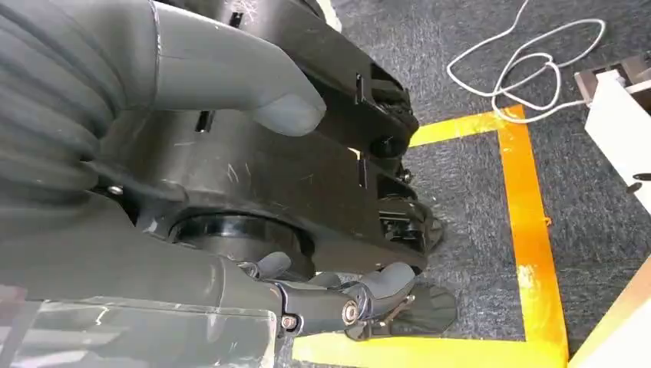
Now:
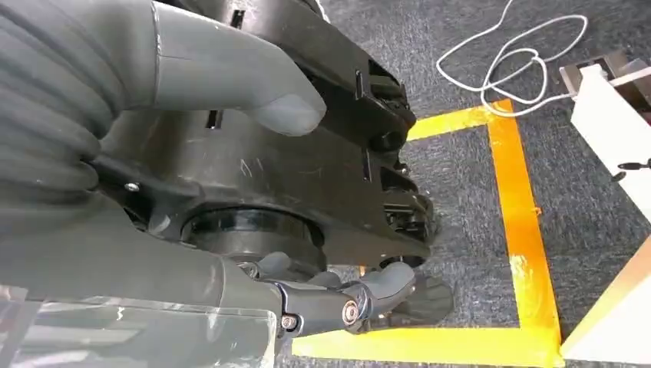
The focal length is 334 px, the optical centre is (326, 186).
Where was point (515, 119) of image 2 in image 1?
[526, 125]
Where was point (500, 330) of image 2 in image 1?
[506, 343]
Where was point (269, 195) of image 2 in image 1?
[255, 202]
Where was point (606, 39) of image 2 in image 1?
[625, 44]
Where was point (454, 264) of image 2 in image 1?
[459, 273]
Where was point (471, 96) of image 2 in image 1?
[482, 102]
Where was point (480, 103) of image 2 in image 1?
[491, 109]
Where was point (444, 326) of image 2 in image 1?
[447, 336]
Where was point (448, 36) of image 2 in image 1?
[460, 40]
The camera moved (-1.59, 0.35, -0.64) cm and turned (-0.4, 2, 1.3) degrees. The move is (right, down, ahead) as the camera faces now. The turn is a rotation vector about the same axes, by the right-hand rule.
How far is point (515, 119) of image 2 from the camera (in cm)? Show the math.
Match in image 1: (526, 125)
Lens distortion: small
With the camera's turn undone = (526, 125) rotated by (0.4, -2, -1.3) degrees = (509, 120)
Shift in x = 509 - 515 = -6 px, too small to triangulate
Estimated depth ≈ 75.4 cm
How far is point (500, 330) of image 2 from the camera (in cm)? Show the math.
Match in image 1: (506, 343)
Lens distortion: small
With the camera's turn undone = (506, 343) rotated by (0.4, -2, -1.3) degrees = (494, 333)
Shift in x = 494 - 500 = -6 px, too small to triangulate
Estimated depth ≈ 58.6 cm
